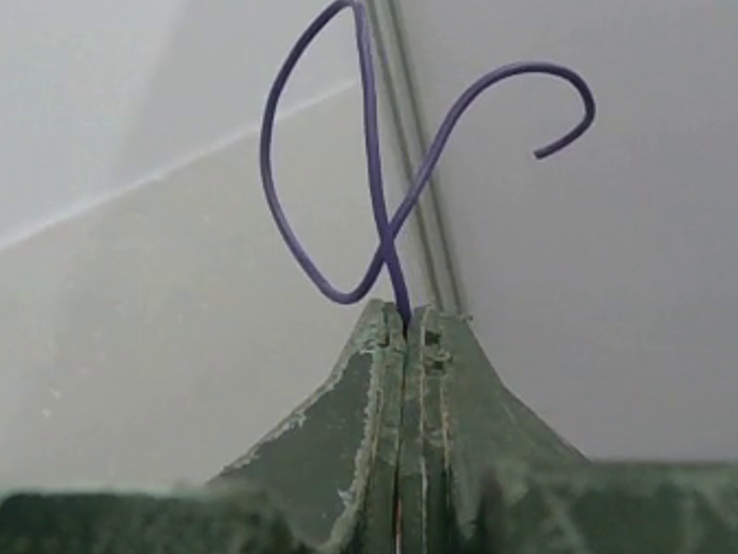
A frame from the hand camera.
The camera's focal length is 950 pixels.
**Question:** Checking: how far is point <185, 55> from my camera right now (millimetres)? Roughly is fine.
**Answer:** Approximately 766 millimeters.

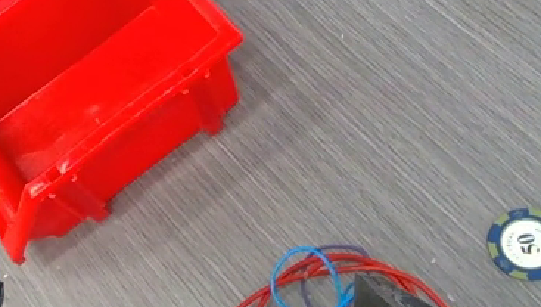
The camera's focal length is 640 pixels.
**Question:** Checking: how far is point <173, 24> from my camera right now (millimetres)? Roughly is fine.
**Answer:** Approximately 436 millimeters.

